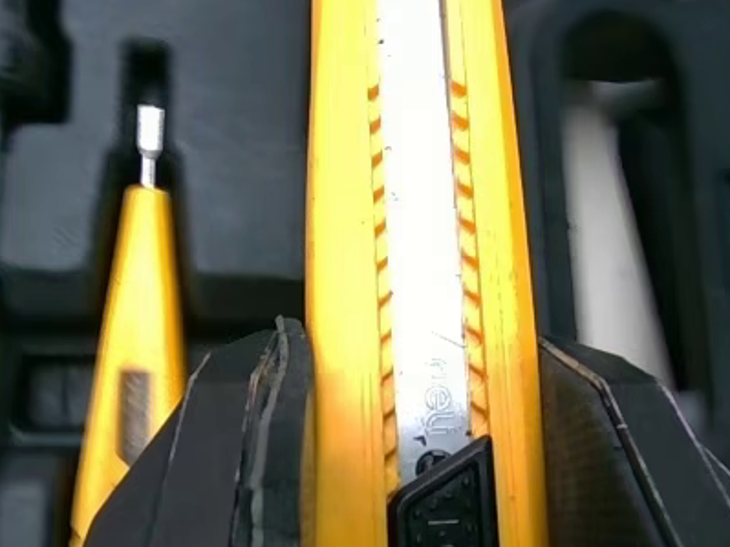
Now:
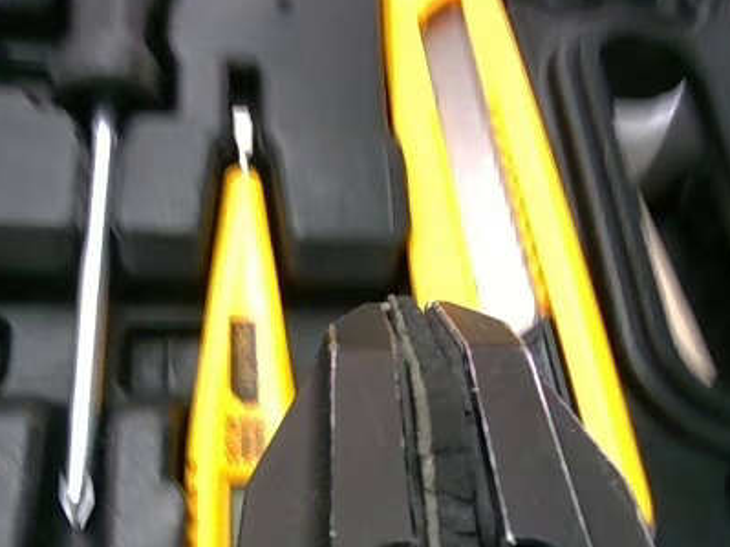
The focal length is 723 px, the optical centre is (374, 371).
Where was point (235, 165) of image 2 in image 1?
[135, 179]
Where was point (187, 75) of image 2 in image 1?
[81, 60]
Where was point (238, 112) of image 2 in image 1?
[144, 106]
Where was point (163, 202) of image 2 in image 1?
[50, 231]
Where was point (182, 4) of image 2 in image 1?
out of view
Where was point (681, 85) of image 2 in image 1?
[657, 70]
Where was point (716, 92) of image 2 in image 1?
[690, 90]
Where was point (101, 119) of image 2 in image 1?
out of view
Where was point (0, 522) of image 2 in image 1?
out of view
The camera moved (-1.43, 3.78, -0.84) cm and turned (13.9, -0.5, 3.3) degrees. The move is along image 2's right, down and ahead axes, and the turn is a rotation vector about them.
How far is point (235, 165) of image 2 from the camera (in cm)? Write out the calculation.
In image 1: (135, 179)
Lens distortion: small
Corrected for the turn = (135, 179) rotated by (-13.9, 0.5, -3.3) degrees = (144, 372)
Parallax in y = 372 − 165 = 207 px
Pixels from centre = 372 − 371 = 1 px
Depth = (focal length × move down − pixels from centre × move ahead) / parallax = (723 × 3.78 − 1 × (-0.84)) / 207 = (2732.94 − (-0.84)) / 207 = 2733.78 / 207 = 13.2 cm
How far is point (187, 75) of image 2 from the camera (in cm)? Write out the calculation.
In image 1: (81, 60)
Lens distortion: small
Corrected for the turn = (81, 60) rotated by (-13.9, 0.5, -3.3) degrees = (96, 268)
Parallax in y = 268 − 75 = 193 px
Pixels from centre = 268 − 371 = -103 px
Depth = (focal length × move down − pixels from centre × move ahead) / parallax = (723 × 3.78 − (-103) × (-0.84)) / 193 = (2732.94 − 86.52) / 193 = 2646.42 / 193 = 13.7 cm
